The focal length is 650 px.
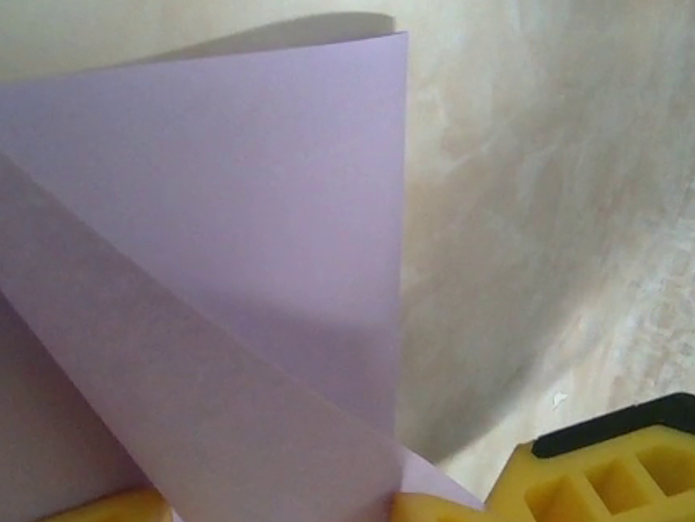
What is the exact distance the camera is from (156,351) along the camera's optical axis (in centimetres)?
6.9

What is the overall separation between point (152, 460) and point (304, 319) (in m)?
0.04

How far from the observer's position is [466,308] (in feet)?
0.52

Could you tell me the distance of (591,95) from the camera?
18.8cm

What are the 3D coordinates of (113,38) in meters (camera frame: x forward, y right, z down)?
(0.069, -0.026, -0.025)

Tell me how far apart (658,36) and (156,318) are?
0.21 meters

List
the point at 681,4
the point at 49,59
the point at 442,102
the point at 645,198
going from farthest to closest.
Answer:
the point at 645,198
the point at 681,4
the point at 442,102
the point at 49,59

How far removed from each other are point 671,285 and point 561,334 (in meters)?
0.15

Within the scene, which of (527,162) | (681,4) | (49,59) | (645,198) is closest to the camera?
(49,59)

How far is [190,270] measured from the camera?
0.09 m

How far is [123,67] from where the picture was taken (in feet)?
0.23

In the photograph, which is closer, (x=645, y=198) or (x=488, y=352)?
(x=488, y=352)

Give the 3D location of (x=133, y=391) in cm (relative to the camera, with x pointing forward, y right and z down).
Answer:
(6.9, -2.4, 1.5)

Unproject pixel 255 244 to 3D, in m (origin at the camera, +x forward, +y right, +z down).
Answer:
(0.095, -0.014, -0.002)

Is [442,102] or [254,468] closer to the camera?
[254,468]

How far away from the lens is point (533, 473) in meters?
0.13

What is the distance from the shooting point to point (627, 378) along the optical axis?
318 mm

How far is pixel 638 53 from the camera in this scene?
0.21 m

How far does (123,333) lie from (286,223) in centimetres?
3.8

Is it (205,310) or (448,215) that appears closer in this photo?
(205,310)

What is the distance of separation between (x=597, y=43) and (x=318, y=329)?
0.12m

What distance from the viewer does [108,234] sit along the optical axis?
2.93 inches

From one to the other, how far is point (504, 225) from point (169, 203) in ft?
0.34
